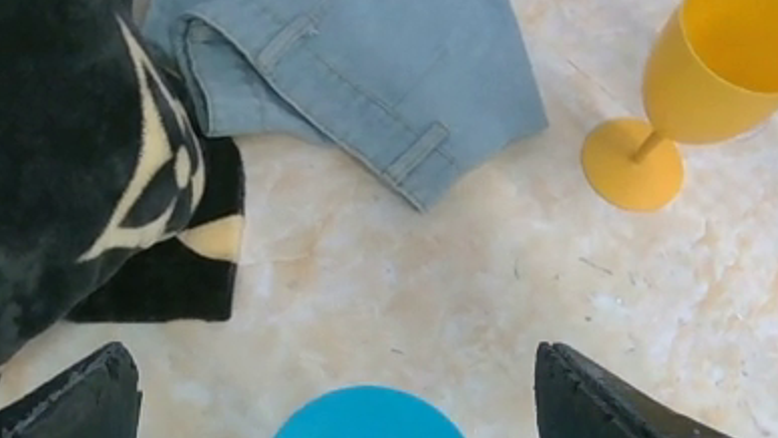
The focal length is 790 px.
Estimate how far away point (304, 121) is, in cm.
55.4
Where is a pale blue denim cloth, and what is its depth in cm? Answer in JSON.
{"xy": [332, 5], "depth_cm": 57.2}
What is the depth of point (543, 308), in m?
0.53
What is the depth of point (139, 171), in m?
0.42
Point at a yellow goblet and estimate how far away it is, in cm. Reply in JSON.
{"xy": [744, 45], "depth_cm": 45.2}
